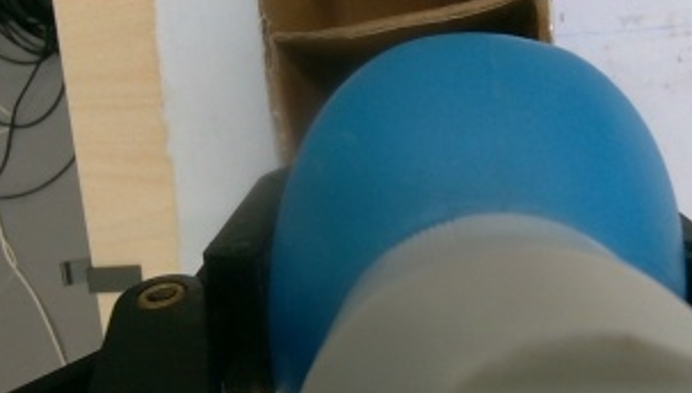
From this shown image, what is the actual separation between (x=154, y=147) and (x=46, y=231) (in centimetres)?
92.9

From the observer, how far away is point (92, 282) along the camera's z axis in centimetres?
41.8

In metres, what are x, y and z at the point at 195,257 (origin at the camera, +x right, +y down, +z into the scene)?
(-0.111, 0.045, 0.385)

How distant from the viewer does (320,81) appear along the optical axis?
23.7 centimetres

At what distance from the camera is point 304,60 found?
0.21 m

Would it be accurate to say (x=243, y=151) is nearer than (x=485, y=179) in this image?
No

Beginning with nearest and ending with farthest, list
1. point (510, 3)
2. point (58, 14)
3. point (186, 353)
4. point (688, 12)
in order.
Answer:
point (186, 353), point (510, 3), point (688, 12), point (58, 14)

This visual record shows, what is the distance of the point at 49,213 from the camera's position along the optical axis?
3.763 feet

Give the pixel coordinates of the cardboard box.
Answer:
(403, 5)

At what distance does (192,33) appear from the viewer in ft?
1.17

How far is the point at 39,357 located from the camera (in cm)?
121.3

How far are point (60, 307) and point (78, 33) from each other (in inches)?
38.59

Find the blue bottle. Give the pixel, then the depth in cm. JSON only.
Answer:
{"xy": [476, 177], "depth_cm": 7.7}

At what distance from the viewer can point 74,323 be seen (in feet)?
3.88

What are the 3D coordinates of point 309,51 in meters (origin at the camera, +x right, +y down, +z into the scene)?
(-0.014, -0.059, 0.200)

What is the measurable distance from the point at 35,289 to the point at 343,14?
114.8 cm

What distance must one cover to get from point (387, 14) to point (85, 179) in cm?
26.5

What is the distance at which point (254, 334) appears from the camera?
93 mm

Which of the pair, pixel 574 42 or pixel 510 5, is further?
pixel 574 42
